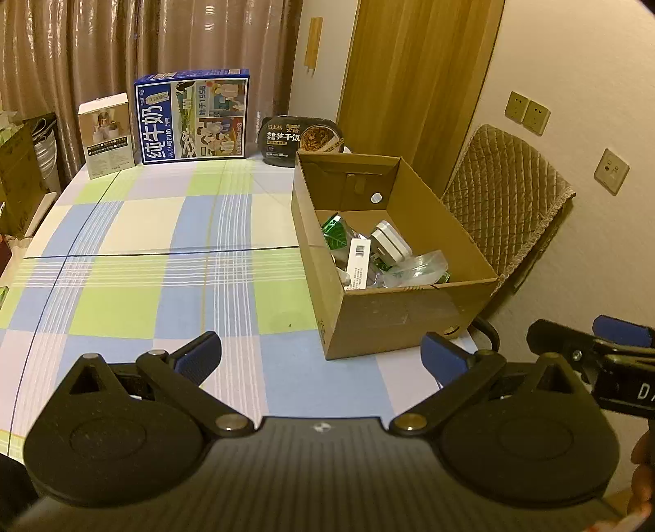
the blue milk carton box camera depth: 621mm.
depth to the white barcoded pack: 385mm.
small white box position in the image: (x=107, y=135)
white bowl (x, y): No white bowl in this image.
